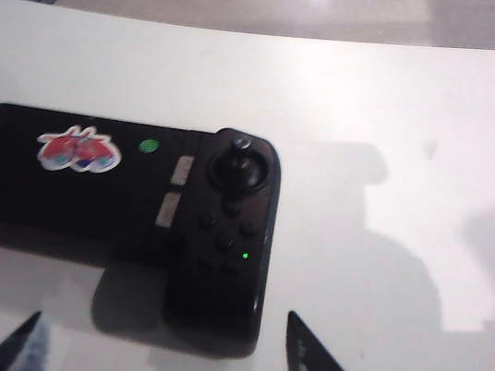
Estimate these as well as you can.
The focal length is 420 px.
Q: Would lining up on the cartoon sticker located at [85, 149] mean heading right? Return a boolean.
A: False
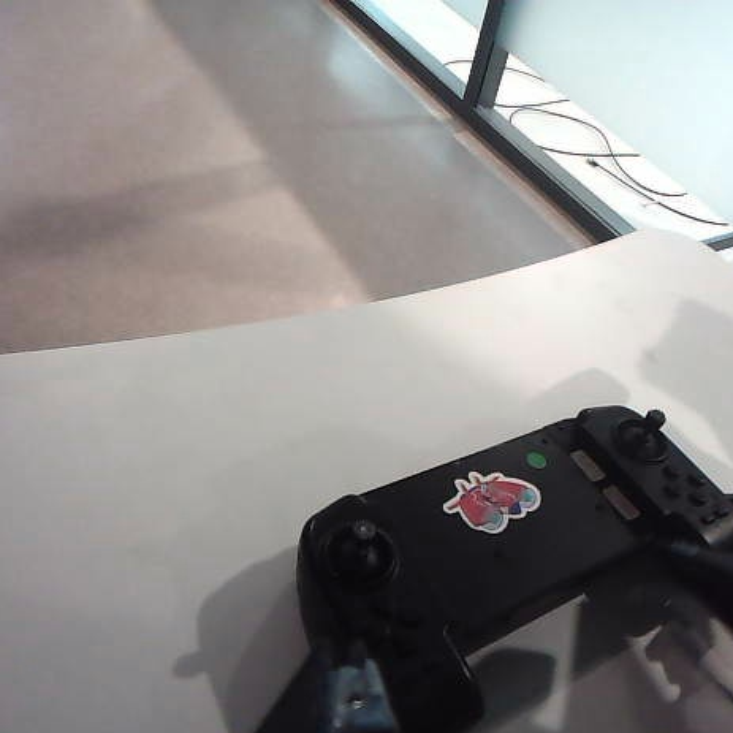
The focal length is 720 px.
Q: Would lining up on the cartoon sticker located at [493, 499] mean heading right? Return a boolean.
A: True
